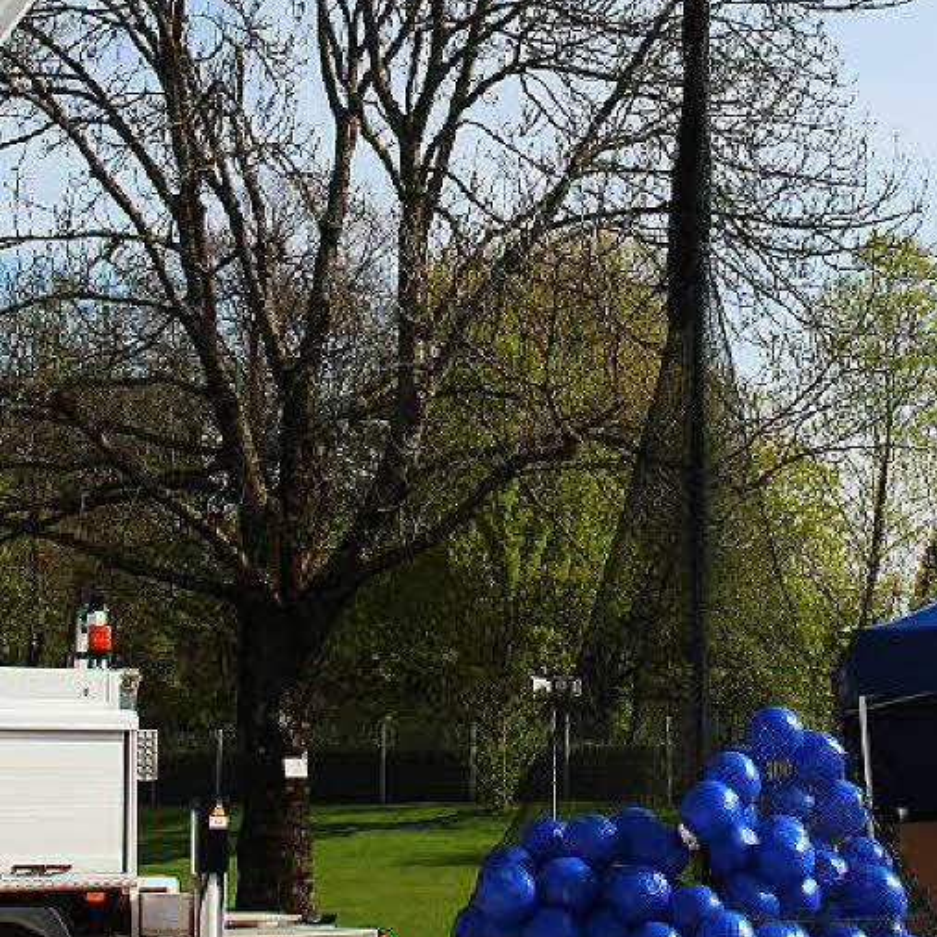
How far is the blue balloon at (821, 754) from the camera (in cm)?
1070.3
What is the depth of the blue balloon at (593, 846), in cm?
1025.8
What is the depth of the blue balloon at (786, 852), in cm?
995.3
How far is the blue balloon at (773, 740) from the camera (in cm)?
1071.1
